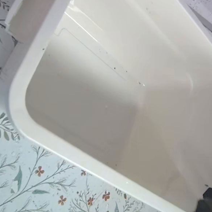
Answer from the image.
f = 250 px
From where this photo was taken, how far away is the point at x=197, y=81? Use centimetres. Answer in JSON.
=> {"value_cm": 44.6}
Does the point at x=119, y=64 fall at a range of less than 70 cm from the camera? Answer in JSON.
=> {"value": true}
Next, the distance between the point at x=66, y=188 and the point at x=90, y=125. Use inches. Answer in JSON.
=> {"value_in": 4.1}
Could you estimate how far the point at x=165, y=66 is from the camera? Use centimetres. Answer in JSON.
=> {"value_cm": 45.3}
